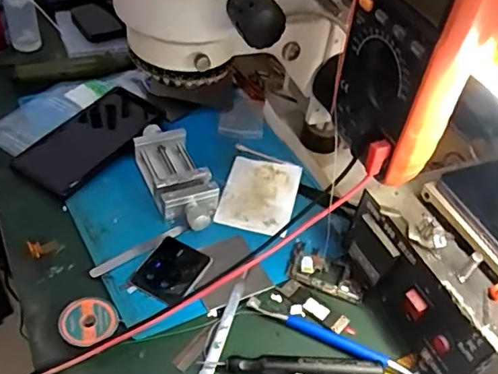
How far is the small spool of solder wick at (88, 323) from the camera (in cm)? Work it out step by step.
Endpoints: (57, 323), (119, 323)
Physical size ≈ 5.2 cm
Size in pixels = 119 - 57 = 62 px
Focal length ≈ 520 px
Distance from the camera = focal length × physical size / size in pixels = 520 × 5.2 / 62 = 43.6 cm
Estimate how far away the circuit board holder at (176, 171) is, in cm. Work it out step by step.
Endpoints: (149, 125), (205, 228)
Physical size ≈ 11.8 cm
Size in pixels = √((205 - 149)² + (228 - 125)²) = 117 px
Distance from the camera = focal length × physical size / size in pixels = 520 × 11.8 / 117 = 52.4 cm
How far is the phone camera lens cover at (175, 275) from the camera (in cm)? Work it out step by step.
Endpoints: (188, 245), (151, 297)
Physical size ≈ 5.8 cm
Size in pixels = √((188 - 151)² + (297 - 245)²) = 64 px
Distance from the camera = focal length × physical size / size in pixels = 520 × 5.8 / 64 = 47.1 cm
